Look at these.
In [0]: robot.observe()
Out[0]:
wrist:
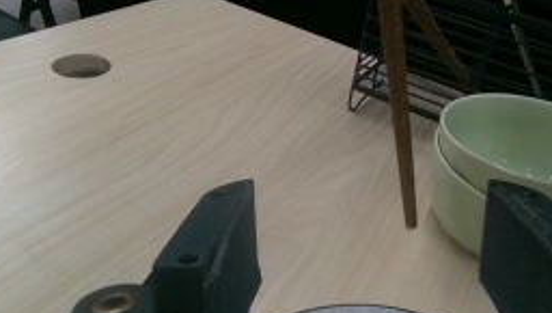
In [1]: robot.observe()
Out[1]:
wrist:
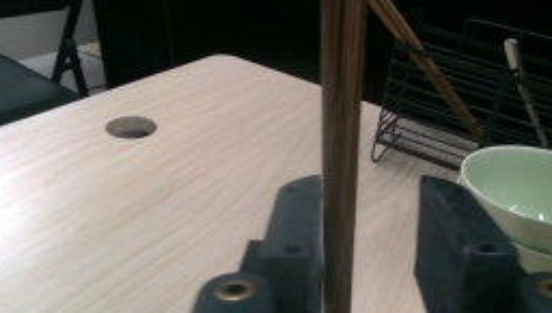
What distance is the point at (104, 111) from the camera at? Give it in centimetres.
52.8cm.
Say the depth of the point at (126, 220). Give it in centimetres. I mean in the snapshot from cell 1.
37.5cm.
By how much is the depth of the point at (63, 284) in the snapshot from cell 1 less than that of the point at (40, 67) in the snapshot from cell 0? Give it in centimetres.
13.1cm.
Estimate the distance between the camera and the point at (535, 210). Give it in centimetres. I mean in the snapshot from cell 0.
8.2cm.
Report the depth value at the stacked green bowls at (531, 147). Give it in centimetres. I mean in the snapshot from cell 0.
32.5cm.
